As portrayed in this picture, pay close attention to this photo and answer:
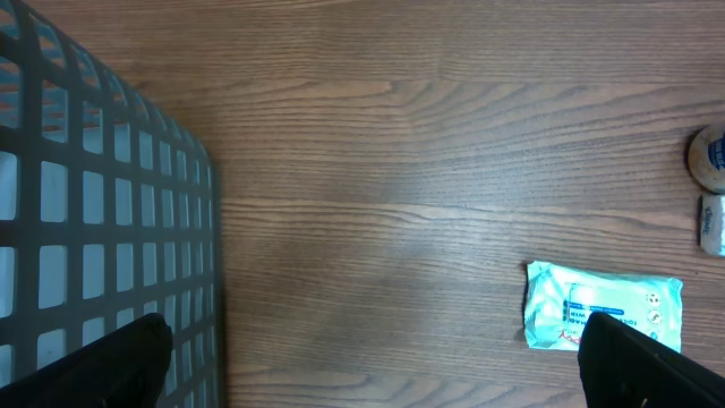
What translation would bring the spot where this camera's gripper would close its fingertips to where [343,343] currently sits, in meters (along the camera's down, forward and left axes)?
(0.098, 0.254, 0.018)

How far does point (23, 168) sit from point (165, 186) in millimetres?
105

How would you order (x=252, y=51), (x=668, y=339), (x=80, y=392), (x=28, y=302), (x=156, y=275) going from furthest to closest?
(x=252, y=51) > (x=668, y=339) > (x=156, y=275) > (x=28, y=302) > (x=80, y=392)

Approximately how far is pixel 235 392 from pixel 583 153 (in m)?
0.404

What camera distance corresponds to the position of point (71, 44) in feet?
0.596

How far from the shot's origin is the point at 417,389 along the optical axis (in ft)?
1.114

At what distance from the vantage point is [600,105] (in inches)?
13.56

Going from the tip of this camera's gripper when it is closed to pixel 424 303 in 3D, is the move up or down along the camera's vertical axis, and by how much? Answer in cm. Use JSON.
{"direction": "down", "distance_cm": 5.9}

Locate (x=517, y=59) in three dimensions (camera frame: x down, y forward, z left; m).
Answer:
(-0.141, 0.355, -0.149)

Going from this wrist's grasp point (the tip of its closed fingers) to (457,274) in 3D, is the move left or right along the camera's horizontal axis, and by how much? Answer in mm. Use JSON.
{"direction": "right", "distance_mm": 88}

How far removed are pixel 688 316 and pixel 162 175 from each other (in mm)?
446

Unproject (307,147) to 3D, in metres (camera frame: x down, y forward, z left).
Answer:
(-0.057, 0.367, 0.056)

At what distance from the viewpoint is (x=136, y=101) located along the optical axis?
9.05 inches

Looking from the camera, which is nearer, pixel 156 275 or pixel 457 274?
pixel 156 275

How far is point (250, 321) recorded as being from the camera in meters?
0.359

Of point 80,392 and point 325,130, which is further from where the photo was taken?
point 325,130

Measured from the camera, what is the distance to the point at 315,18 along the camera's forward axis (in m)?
0.378

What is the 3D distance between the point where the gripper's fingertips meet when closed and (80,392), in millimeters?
58

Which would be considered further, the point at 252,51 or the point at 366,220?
the point at 252,51

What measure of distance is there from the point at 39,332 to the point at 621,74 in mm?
458

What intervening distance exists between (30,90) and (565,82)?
392 millimetres

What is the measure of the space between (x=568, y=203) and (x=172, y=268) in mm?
336

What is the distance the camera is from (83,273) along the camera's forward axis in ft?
0.559

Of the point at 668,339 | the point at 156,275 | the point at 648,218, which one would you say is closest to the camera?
the point at 156,275

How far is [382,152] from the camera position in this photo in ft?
1.181

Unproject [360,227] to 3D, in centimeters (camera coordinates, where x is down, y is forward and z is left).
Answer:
(2.2, 35.6, 0.3)

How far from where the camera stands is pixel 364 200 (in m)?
0.358
